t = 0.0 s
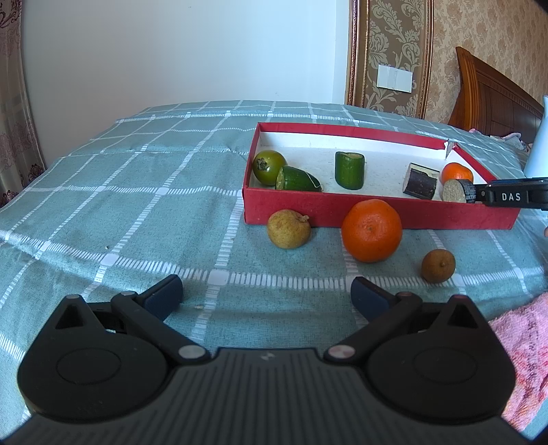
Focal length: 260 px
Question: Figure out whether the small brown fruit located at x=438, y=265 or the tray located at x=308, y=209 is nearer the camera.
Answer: The small brown fruit.

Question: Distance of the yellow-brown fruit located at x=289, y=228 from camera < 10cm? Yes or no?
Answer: No.

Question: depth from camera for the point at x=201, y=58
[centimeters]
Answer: 71.8cm.

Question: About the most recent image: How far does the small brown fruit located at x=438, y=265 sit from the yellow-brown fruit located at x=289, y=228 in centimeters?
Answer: 10.8cm.

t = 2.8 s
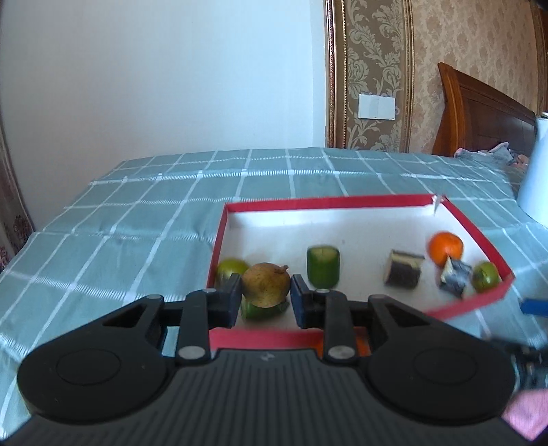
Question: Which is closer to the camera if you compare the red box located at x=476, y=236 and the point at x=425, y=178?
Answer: The red box located at x=476, y=236.

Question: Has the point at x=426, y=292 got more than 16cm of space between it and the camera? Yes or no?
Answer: Yes.

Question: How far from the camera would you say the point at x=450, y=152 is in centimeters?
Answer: 91.4cm.

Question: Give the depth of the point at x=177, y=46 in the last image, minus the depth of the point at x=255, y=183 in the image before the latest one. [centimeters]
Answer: 39.6cm.

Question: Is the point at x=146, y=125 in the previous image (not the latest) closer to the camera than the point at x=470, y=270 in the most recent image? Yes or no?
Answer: No.

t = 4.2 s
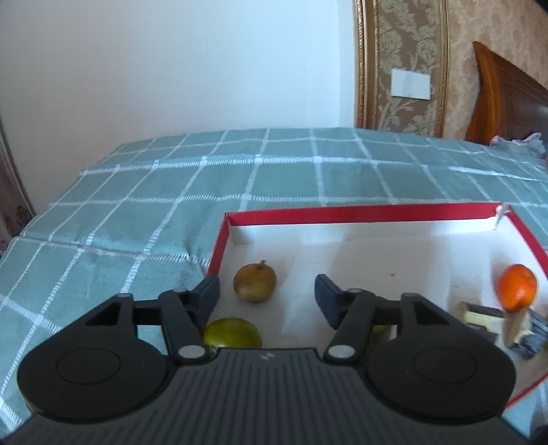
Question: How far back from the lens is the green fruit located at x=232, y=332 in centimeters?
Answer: 12.8cm.

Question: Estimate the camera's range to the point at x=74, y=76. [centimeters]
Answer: 52.4cm.

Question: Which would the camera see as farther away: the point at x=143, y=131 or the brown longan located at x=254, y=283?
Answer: The point at x=143, y=131.

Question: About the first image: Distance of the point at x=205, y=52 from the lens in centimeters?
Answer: 70.7cm.

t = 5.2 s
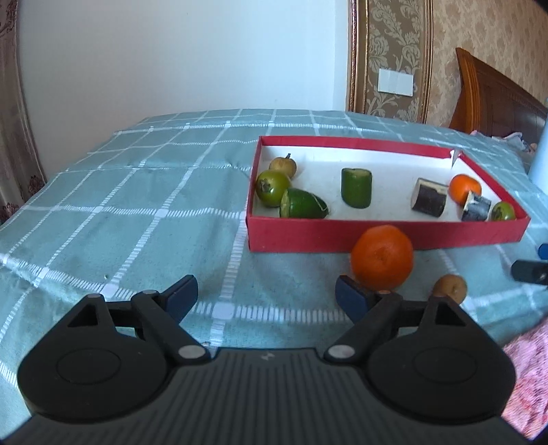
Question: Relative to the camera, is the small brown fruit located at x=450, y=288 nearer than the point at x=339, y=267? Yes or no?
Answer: Yes.

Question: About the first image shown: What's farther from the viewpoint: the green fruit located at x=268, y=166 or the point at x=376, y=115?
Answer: The point at x=376, y=115.

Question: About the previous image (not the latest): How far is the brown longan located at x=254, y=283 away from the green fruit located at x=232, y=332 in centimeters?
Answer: 4.7cm.

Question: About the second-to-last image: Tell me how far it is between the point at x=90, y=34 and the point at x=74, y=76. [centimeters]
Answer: 14.3cm.

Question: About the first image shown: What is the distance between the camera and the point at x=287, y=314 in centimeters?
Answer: 13.9cm.

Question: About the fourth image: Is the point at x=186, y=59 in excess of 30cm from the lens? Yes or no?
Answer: Yes.

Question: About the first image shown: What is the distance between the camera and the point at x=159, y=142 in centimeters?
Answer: 36.6cm.

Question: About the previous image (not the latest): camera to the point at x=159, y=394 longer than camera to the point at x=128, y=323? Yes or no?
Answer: No.

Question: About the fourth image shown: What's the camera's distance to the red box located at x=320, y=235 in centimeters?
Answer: 17.7cm.

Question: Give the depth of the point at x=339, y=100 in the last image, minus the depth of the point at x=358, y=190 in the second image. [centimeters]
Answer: 40.2cm.

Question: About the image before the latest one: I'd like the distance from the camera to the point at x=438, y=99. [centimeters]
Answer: 68.3cm.

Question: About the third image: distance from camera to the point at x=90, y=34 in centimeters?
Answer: 46.4cm.

